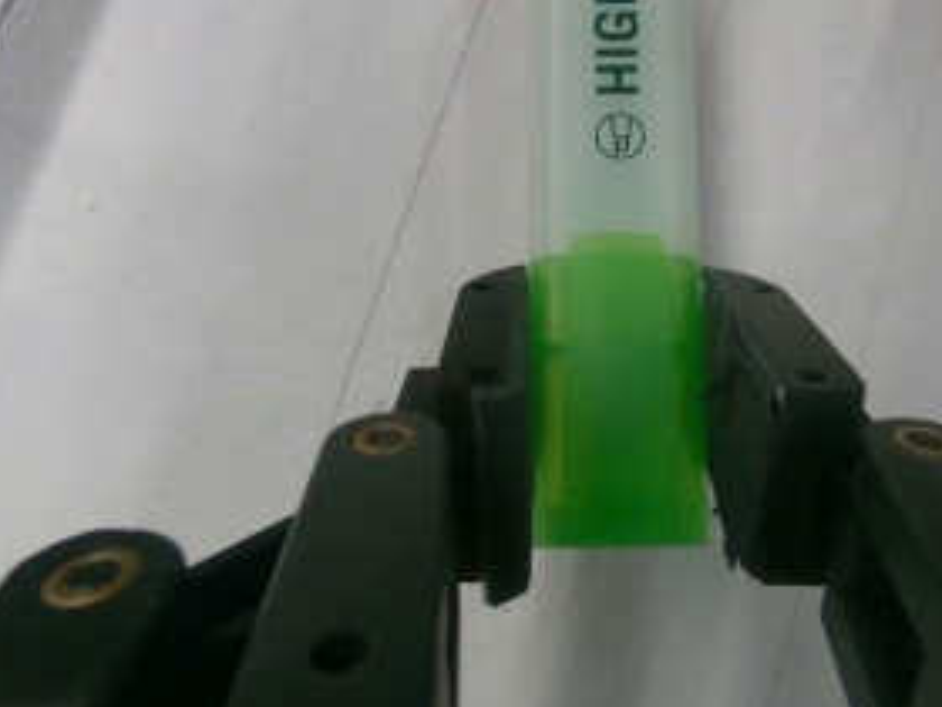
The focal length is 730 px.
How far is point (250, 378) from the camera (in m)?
0.146
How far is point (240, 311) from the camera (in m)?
0.149
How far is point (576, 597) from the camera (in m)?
0.133
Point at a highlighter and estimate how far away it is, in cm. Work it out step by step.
Pixel: (613, 334)
Opposite edges: (528, 274), (700, 271)
Apparent size = sqrt((700 - 528)^2 + (274 - 271)^2) = 172 px
True size ≈ 2.2 cm
Depth = focal length * true size / apparent size = 730 * 2.2 / 172 = 9.3 cm
